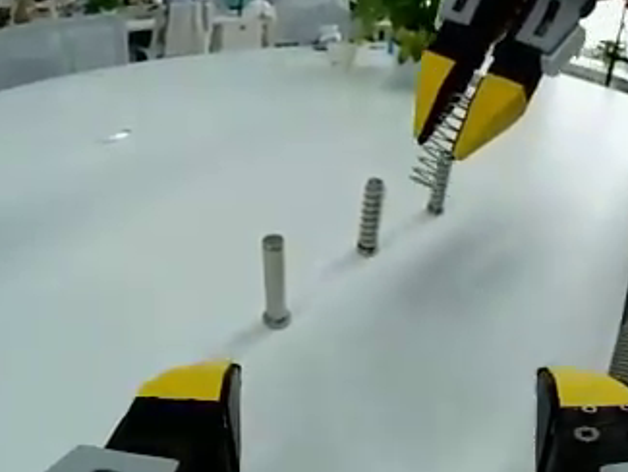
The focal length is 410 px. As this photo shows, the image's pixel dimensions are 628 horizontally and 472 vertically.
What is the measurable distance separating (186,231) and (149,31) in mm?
2995

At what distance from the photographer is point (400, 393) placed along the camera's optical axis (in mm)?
199

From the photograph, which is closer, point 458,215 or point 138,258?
point 138,258

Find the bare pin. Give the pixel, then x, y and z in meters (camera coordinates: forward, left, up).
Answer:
(275, 281), at (0.223, 0.022, -0.025)

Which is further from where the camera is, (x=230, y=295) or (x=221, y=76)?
(x=221, y=76)

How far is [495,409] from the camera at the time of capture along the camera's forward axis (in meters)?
0.18

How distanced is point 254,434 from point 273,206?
0.22m

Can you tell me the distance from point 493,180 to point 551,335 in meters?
0.25

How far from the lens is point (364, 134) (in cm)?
54.5

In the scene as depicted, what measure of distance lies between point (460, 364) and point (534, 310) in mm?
78

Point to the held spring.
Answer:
[441,136]

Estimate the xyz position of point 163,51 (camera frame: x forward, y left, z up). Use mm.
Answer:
(2612, 1150, 1265)

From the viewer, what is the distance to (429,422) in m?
0.18

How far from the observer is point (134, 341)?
0.22 m

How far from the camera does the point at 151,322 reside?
235 mm

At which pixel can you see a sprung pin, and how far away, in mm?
(370, 217), 288 mm

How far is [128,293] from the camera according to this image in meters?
0.25

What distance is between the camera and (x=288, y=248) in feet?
1.01

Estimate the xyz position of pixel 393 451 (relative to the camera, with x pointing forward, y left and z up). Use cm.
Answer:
(17.0, -3.2, -10.2)
